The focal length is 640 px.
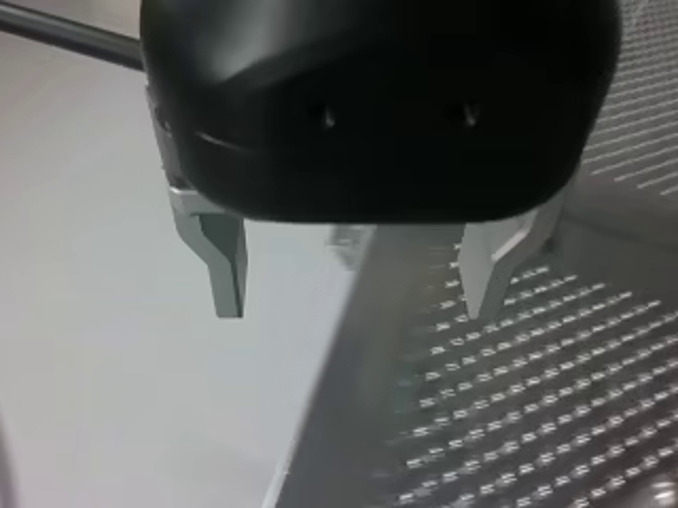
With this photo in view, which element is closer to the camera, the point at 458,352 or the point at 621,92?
the point at 458,352

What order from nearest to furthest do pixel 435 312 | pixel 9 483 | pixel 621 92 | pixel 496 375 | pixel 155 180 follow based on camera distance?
1. pixel 9 483
2. pixel 496 375
3. pixel 435 312
4. pixel 155 180
5. pixel 621 92

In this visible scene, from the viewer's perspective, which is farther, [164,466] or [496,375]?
[496,375]

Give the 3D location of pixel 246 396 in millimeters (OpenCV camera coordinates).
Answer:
(-52, 81, 360)

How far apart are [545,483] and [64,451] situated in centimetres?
25.5

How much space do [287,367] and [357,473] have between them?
0.246 ft

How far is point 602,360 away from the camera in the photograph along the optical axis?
421 millimetres

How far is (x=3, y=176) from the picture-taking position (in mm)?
454

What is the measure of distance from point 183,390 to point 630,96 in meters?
0.546

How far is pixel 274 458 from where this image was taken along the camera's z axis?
33.7 centimetres

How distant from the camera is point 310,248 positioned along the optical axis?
0.457 m

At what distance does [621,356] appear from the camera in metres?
0.427

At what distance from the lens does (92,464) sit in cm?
31.8

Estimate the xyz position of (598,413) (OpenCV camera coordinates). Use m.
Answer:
(0.155, 0.096, 0.392)

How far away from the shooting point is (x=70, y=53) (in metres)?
0.576

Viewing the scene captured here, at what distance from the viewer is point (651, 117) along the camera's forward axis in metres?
0.647

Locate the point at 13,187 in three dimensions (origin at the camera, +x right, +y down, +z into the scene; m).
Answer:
(-0.230, -0.047, 0.449)

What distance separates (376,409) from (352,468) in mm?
40

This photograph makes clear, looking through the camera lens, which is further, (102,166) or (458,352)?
(102,166)

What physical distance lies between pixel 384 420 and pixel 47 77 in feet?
1.335

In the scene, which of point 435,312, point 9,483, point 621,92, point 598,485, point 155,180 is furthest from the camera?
point 621,92

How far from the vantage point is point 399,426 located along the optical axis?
36.2cm

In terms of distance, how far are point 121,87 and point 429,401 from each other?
37.2 centimetres
